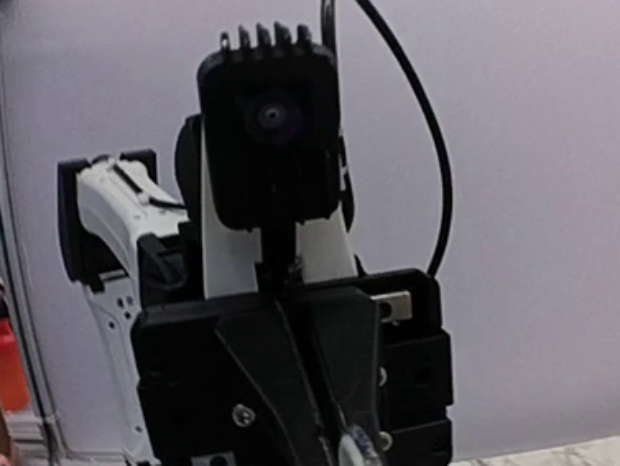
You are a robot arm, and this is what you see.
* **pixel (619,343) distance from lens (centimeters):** 77.9
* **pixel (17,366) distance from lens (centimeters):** 96.3
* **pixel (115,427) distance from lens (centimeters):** 80.0
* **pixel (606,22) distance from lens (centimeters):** 69.6
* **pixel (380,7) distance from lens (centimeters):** 69.8
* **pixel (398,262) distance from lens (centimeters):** 75.4
